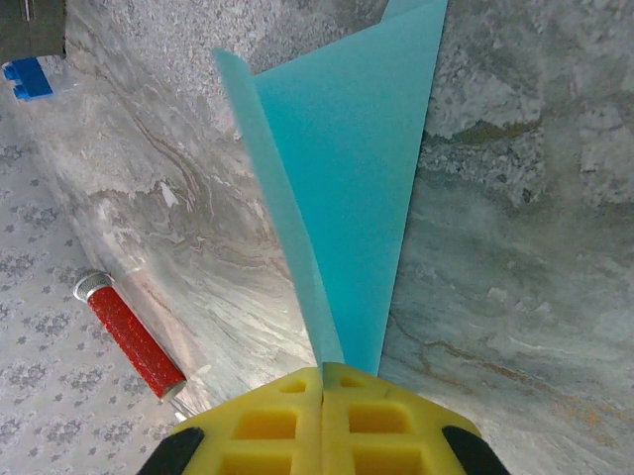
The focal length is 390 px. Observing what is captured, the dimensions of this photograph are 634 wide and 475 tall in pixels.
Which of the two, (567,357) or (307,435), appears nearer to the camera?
(307,435)

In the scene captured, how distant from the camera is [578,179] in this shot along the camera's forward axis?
0.080 m

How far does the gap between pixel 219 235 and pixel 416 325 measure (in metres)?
0.131

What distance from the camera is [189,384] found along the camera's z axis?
1.677 ft

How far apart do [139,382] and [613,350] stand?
80.3cm

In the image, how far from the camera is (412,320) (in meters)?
0.136

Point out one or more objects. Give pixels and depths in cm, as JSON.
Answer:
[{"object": "paper", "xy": [347, 188], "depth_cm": 12.4}]

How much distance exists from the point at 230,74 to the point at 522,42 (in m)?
0.102

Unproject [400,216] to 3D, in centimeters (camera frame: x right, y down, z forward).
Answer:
(2.5, -0.7, 11.8)

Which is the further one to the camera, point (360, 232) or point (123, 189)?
point (123, 189)

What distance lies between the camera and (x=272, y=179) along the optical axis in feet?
0.493

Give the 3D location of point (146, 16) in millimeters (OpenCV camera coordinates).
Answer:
(-78, -101, 174)

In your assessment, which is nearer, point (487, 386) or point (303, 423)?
point (303, 423)

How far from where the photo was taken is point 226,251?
22.8cm

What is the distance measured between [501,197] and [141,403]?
2.669 ft

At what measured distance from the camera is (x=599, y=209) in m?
0.079

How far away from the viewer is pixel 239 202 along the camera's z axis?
7.43 inches

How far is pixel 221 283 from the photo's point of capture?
0.842 feet
